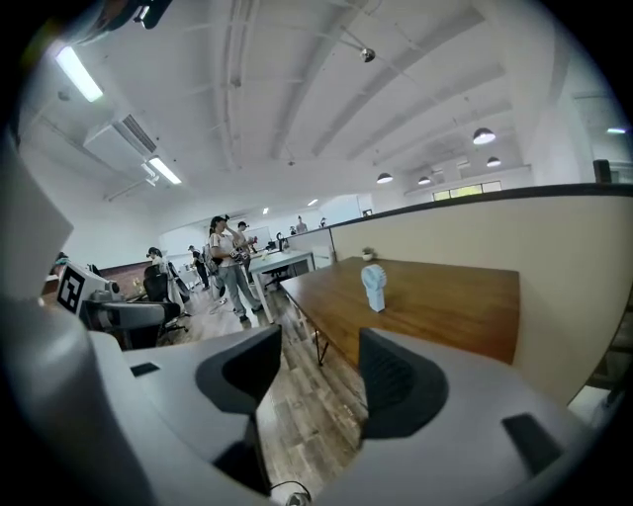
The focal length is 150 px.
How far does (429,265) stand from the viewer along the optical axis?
1.953ft

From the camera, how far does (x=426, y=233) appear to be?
599 mm

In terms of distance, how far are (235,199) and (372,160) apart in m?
4.872

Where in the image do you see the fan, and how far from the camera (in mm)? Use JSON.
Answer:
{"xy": [375, 286], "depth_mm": 376}

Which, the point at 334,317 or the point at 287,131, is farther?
the point at 287,131

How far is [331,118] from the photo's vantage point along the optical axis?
2.822 metres

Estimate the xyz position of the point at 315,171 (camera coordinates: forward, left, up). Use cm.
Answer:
(451.2, 10.3, 270.0)

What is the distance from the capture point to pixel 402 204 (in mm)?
5765

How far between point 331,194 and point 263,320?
4355 mm

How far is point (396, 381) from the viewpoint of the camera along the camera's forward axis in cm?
5.4

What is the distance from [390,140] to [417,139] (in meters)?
0.925

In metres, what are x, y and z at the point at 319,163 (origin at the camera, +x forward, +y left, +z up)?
(4.506, -0.059, 3.001)

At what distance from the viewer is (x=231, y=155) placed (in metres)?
2.939

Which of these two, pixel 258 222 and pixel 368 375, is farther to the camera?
pixel 258 222

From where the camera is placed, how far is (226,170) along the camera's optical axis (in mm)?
3553

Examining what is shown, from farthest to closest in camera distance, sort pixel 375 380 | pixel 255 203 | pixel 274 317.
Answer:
pixel 255 203, pixel 274 317, pixel 375 380

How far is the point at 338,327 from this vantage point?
37.6cm

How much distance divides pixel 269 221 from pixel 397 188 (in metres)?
5.352
